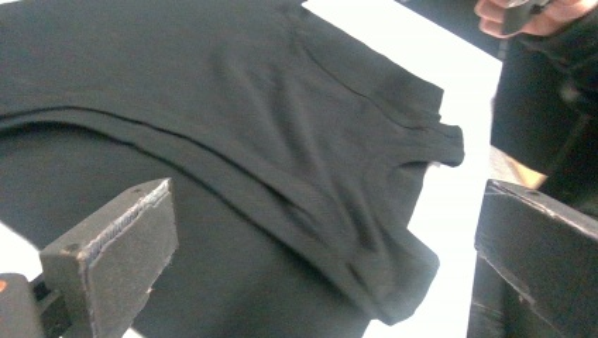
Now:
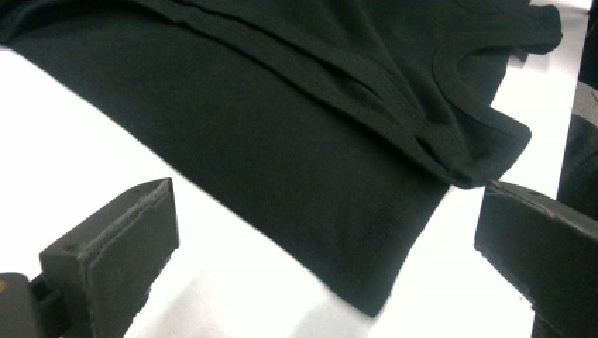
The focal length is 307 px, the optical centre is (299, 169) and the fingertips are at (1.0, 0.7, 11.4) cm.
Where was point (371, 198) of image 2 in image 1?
[301, 328]
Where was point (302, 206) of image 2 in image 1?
out of view
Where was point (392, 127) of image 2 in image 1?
[327, 255]
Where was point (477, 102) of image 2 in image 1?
[400, 224]
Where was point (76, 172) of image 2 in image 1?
out of view
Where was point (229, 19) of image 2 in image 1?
[179, 138]
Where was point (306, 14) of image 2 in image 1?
[254, 132]
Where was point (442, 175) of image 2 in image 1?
[368, 307]
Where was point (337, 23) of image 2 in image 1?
[282, 141]
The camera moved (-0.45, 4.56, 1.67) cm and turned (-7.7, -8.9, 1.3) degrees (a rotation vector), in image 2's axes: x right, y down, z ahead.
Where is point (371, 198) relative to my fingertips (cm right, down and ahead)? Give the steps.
Same point in image 1: (301, 328)
Lens distortion: small
Without the rotation = (301, 328) rotated by (7.7, 8.9, -1.3) degrees = (351, 280)
Parallax in y = 280 - 198 = 82 px
Pixels from centre = 280 - 169 = 111 px
Depth = (focal length * move down - pixels from centre * move ahead) / parallax = (307 * 4.56 - 111 * 1.67) / 82 = (1399.92 - 185.37) / 82 = 1214.55 / 82 = 14.8 cm
Right of the camera = (x - centre x) * depth / focal length = (371 - 299) * 14.8 / 307 = 3.5 cm
Down from the camera = (y - centre y) * depth / focal length = (198 - 169) * 14.8 / 307 = 1.4 cm
Offset = (right, down, depth) - fingertips = (3.5, 1.4, 14.8) - (1.0, 0.7, 11.4) = (2.5, 0.7, 3.4) cm
Would the fingertips close on that exact spot? no
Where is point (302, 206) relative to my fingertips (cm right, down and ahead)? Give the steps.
Same point in image 1: out of view, so can't triangulate
Depth: about 13.2 cm
Right of the camera = (x - centre x) * depth / focal length = (302 - 299) * 13.2 / 307 = 0.1 cm
Down from the camera = (y - centre y) * depth / focal length = (206 - 169) * 13.2 / 307 = 1.6 cm
Offset = (right, down, depth) - fingertips = (0.1, 1.6, 13.2) - (1.0, 0.7, 11.4) = (-0.9, 0.9, 1.8) cm
Would the fingertips close on that exact spot? no
